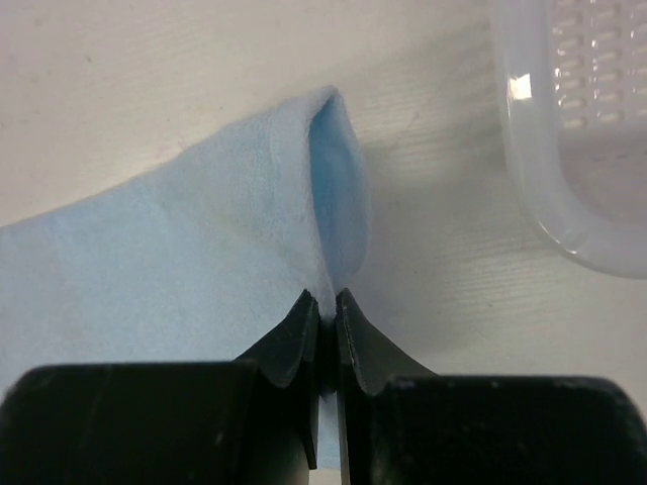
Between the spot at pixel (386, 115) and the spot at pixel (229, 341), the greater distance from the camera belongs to the spot at pixel (229, 341).
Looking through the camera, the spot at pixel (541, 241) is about 0.209 meters away.
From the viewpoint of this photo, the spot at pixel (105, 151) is 0.252 meters away.
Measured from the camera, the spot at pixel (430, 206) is 0.217 meters away.
